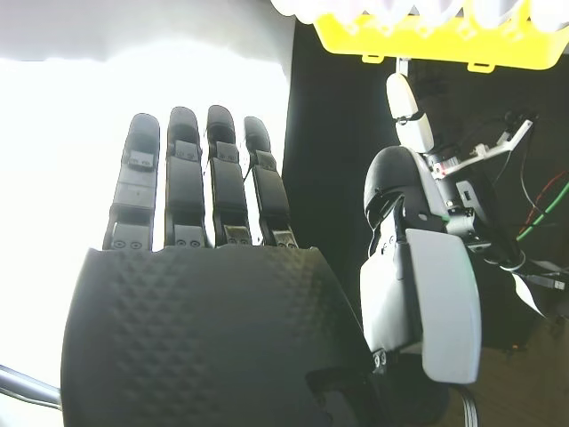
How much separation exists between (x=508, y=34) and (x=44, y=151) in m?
0.49

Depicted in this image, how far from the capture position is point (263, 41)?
0.51 metres

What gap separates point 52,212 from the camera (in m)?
0.31

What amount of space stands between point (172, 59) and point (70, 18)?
124 millimetres

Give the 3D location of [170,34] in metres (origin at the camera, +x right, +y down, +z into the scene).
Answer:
(-0.158, -0.253, 0.369)

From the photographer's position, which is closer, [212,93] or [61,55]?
[61,55]

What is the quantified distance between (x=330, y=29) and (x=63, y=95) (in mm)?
329

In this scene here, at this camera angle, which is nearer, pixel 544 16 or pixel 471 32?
pixel 544 16

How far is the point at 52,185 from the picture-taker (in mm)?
302

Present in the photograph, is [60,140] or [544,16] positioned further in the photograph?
[60,140]

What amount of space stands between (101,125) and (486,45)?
44.3 cm

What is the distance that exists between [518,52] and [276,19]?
0.41 m

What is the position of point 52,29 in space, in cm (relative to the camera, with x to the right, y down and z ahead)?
(-23.5, -19.3, 26.7)

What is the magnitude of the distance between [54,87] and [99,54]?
6.2 centimetres

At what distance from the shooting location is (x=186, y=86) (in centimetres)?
40.7

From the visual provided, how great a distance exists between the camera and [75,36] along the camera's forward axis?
0.28 metres

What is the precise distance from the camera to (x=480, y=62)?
30.3cm

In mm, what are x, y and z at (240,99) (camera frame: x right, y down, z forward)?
(-82, -216, 493)

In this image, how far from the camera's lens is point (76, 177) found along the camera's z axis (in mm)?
318

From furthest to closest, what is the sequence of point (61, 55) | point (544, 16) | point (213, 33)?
point (213, 33)
point (61, 55)
point (544, 16)

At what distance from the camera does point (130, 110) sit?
1.150ft

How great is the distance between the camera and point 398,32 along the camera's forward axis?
0.33m

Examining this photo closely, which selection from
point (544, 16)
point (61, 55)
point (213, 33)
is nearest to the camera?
point (544, 16)
